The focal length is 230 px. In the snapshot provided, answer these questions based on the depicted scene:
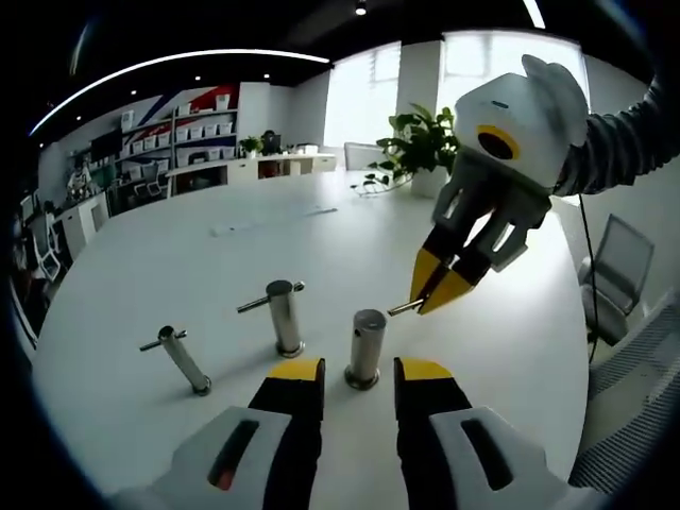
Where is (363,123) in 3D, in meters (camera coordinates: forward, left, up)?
(3.189, -0.150, 2.211)

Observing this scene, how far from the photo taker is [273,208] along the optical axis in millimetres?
518

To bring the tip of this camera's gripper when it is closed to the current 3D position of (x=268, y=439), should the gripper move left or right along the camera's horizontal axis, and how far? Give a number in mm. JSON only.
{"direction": "left", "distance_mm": 27}

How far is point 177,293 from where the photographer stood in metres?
0.213

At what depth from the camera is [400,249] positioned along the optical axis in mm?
367

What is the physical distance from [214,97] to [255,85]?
1008 millimetres

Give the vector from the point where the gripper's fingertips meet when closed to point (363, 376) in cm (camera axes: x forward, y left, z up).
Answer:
(3.0, -0.3, -2.5)

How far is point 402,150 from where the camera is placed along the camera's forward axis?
2.338 feet

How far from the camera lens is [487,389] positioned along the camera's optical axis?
0.467 feet

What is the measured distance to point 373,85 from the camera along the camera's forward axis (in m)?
2.792

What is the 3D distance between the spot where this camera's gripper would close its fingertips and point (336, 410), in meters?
0.051

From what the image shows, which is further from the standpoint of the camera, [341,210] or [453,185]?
[341,210]

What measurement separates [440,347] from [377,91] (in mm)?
3752

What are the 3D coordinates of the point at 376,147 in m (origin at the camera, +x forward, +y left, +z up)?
(1.706, -0.183, 0.937)

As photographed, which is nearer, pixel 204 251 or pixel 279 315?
pixel 279 315

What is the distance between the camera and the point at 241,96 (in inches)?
141.75

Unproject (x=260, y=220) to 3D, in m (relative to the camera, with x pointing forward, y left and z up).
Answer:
(0.445, 0.199, 0.084)

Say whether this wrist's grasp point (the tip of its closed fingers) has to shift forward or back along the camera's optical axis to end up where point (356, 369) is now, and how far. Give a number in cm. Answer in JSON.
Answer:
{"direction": "forward", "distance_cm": 2.8}

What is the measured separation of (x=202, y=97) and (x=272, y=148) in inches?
106.04

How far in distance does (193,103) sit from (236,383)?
5.708m

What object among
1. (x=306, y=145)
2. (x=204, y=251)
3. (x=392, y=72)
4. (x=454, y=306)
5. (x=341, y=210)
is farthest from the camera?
(x=306, y=145)

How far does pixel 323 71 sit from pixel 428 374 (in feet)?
17.333

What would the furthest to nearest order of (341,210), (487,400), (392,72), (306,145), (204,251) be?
(306,145) → (392,72) → (341,210) → (204,251) → (487,400)

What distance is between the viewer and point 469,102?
86 millimetres

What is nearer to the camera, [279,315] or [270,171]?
[279,315]

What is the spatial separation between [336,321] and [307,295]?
5.0 centimetres

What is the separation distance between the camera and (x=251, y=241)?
352 mm
